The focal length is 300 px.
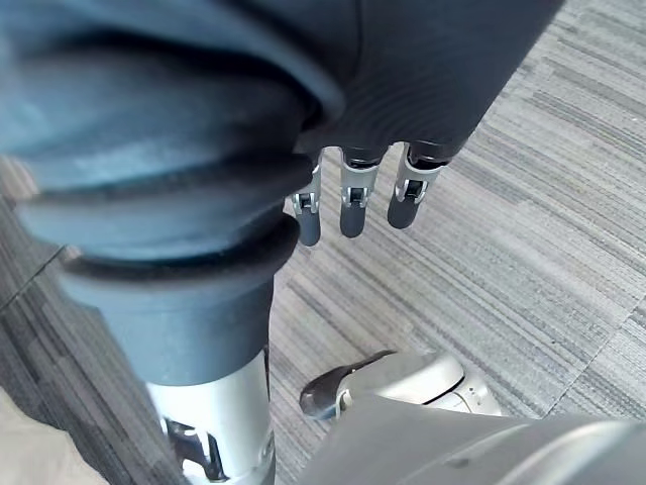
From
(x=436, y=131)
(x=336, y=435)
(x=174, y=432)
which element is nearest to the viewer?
(x=174, y=432)

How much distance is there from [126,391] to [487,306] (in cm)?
65.9

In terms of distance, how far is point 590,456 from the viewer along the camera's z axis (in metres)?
0.111

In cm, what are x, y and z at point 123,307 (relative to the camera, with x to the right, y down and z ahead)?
(-3.2, 0.9, 5.1)

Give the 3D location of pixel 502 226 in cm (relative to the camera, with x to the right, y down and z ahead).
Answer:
(31.5, -4.9, 52.0)

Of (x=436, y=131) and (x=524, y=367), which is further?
(x=524, y=367)

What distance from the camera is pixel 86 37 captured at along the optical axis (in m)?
0.037

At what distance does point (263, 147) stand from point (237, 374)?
4.7 cm

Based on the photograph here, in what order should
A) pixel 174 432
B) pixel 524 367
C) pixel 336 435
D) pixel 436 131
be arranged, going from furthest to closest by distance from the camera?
pixel 524 367, pixel 336 435, pixel 436 131, pixel 174 432

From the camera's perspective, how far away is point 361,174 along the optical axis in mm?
155

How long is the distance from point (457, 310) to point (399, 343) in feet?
0.358

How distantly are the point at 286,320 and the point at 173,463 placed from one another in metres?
0.309

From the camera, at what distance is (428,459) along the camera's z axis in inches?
5.19

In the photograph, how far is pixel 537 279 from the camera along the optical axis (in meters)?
0.493

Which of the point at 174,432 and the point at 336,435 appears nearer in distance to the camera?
the point at 174,432

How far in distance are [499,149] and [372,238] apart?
27.9 cm

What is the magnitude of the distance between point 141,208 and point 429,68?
0.209 ft

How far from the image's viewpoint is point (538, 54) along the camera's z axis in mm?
582

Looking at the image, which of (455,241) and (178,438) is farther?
(455,241)

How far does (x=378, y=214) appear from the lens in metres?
0.564

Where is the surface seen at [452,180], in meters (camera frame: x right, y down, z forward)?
(0.246, -0.137, 0.555)

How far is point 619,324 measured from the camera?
0.458 metres

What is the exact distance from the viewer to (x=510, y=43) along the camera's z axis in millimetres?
65
